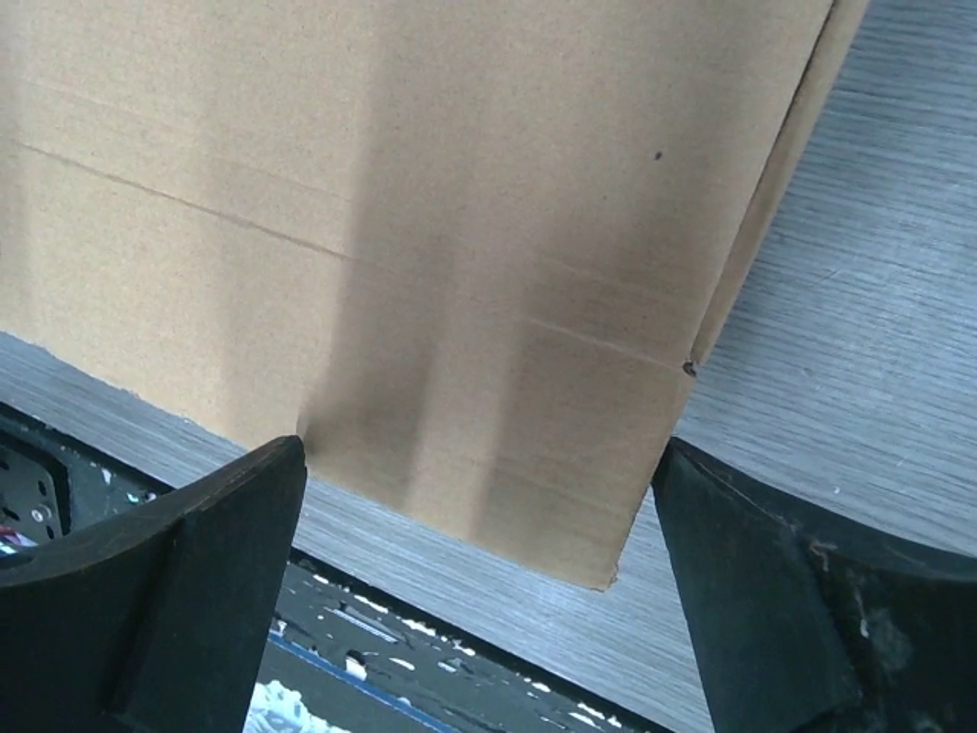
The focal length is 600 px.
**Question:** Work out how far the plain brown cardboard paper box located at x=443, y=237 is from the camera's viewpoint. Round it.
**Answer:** ~0.12 m

